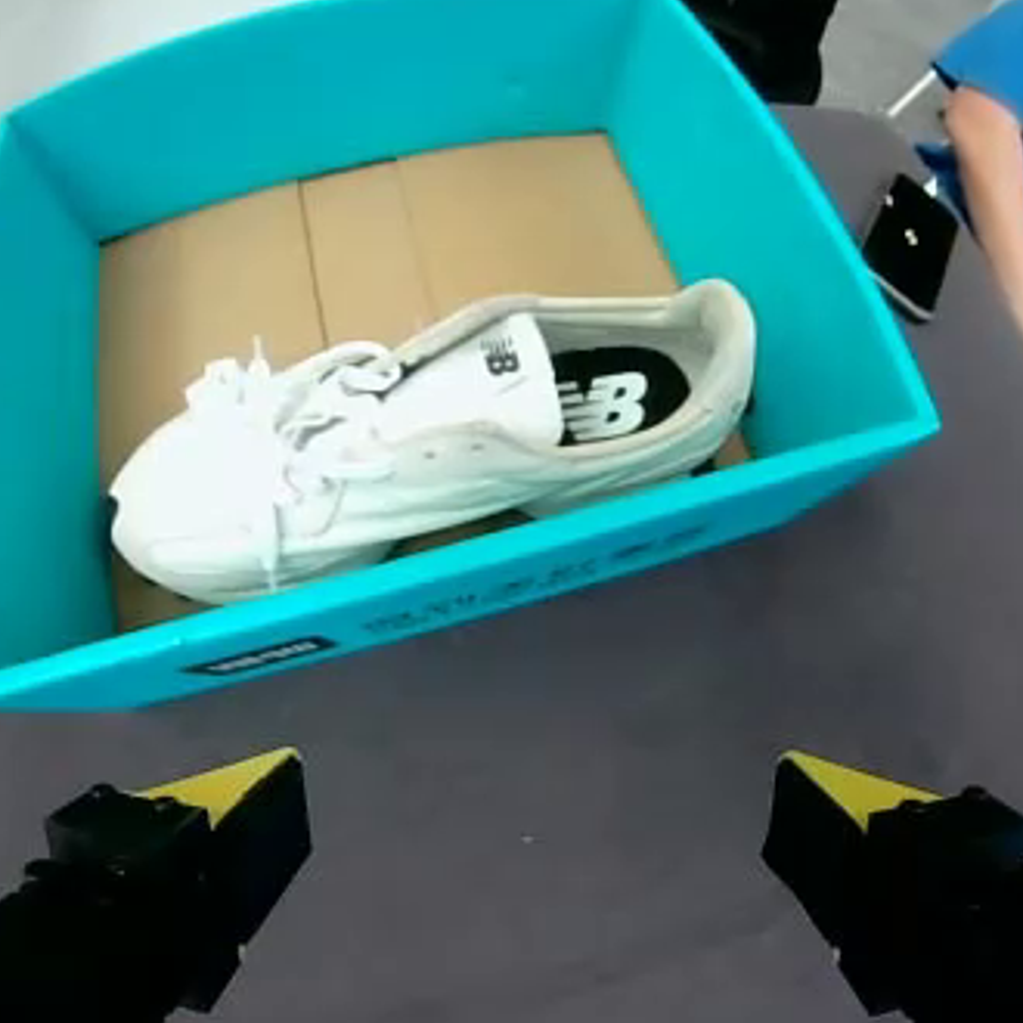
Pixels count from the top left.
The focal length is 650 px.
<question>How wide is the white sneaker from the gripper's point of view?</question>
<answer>7 cm.</answer>
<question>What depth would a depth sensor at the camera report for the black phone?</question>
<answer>41 cm.</answer>
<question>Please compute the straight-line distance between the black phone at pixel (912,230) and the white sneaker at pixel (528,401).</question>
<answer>40 cm.</answer>
